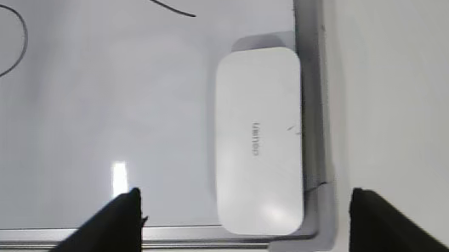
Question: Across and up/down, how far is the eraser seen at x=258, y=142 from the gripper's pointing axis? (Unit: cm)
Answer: right: 1.4 and down: 5.7

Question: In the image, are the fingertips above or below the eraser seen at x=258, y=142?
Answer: below

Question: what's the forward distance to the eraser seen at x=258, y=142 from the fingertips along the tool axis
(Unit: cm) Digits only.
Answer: 16.5

